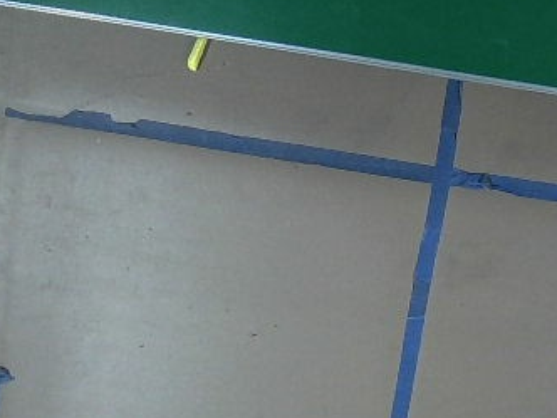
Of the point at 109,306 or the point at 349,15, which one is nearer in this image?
the point at 349,15

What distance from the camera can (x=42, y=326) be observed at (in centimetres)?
48.0

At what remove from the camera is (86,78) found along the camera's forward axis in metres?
0.462

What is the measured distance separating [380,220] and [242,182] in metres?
0.083

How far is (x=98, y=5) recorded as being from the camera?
382 mm

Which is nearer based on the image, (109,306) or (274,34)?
(274,34)

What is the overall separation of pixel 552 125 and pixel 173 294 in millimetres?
241

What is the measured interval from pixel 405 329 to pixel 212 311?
0.379ft

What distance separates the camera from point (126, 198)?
46.6 centimetres

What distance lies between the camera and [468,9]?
363 millimetres

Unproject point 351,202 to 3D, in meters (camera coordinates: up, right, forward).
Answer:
(0.004, 0.042, 0.450)

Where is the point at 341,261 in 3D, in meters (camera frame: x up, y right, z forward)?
(-0.030, 0.037, 0.454)

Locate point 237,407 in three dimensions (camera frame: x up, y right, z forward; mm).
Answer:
(-121, -25, 470)

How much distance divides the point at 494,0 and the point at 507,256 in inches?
5.94

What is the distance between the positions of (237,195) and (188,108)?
2.20 inches

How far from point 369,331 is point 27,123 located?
0.231 metres

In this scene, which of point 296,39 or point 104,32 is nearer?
point 296,39

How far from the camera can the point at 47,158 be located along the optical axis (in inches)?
18.47

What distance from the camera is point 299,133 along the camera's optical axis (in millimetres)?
450

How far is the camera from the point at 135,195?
0.465 metres

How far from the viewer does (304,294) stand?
1.505 feet
